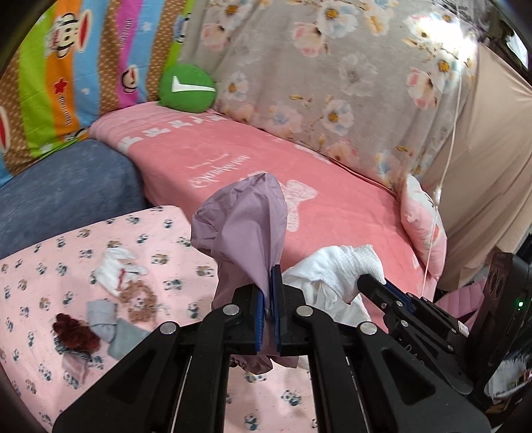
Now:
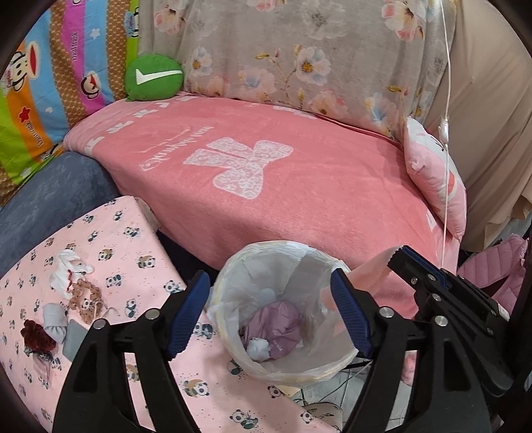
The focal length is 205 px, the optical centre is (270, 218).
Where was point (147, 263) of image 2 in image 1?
[206, 272]
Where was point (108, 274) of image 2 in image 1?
[165, 278]
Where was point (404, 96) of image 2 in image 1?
[409, 156]
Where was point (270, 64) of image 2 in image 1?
[301, 106]
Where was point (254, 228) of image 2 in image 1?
[294, 255]
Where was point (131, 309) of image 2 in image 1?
[194, 311]
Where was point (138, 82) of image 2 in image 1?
[173, 90]
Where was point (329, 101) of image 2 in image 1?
[344, 150]
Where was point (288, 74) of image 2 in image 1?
[315, 119]
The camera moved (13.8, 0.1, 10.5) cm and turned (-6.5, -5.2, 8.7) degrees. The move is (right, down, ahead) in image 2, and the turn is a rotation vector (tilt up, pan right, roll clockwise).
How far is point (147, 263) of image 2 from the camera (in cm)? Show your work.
Same point in image 1: (206, 272)
Lens distortion: too large to triangulate
Depth ≈ 30.9 cm
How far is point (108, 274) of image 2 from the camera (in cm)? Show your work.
Same point in image 1: (165, 278)
Lens distortion: too large to triangulate
Depth ≈ 27.3 cm
